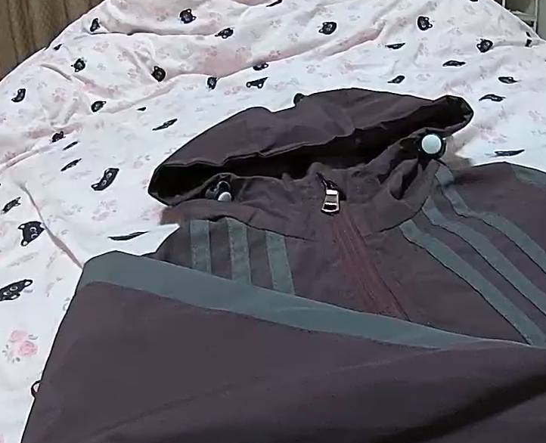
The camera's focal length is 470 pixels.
Operator: Which is more close to camera, the point at column 137, row 435 or the point at column 204, row 158?
Robot: the point at column 137, row 435
Operator: Which is more close to camera, the point at column 392, row 125 or the point at column 412, row 241?
Robot: the point at column 412, row 241
Operator: Which is more close to camera, the point at column 282, row 201 or the point at column 262, row 142?
Robot: the point at column 282, row 201
Operator: Is it more than 190 millimetres from the camera to the point at column 389, row 386?
Robot: no
